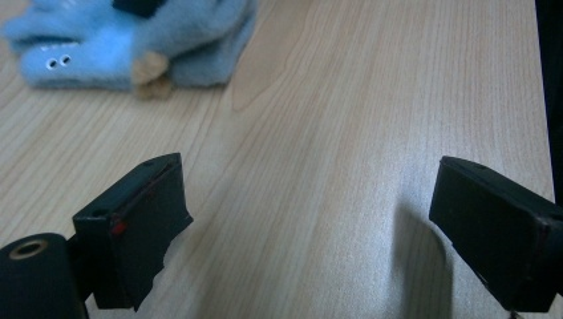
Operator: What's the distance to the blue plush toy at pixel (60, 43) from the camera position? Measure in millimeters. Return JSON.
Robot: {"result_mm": 142}
